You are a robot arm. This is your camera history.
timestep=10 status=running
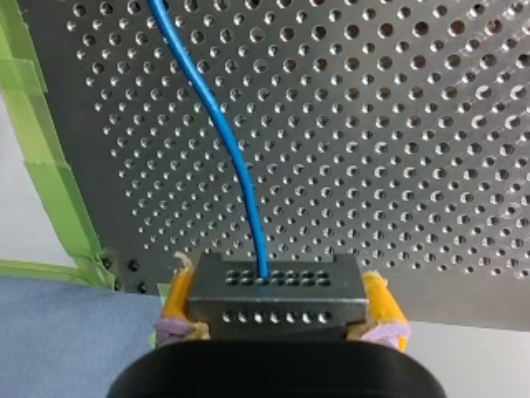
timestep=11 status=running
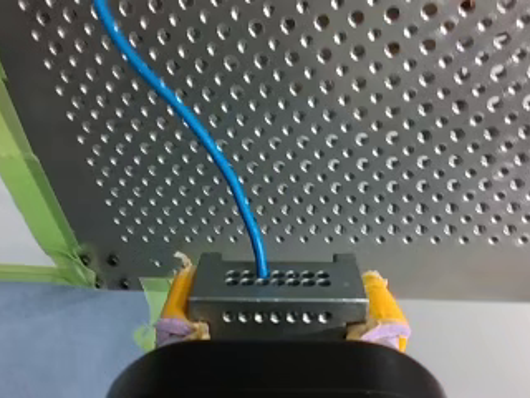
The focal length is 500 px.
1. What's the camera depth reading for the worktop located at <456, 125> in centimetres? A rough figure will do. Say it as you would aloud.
Thirty-two centimetres
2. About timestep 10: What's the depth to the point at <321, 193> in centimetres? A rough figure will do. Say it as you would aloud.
Thirty-nine centimetres
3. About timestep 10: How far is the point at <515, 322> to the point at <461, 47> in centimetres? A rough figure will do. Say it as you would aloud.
Twenty-five centimetres
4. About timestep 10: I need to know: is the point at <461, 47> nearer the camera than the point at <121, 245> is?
Yes
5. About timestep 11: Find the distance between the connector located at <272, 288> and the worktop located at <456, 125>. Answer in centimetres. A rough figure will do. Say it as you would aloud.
Twenty-five centimetres
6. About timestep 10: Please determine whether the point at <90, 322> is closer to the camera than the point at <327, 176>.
No
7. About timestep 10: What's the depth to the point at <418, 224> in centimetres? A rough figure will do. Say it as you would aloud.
Thirty-eight centimetres
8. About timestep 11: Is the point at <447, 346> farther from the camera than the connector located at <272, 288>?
Yes
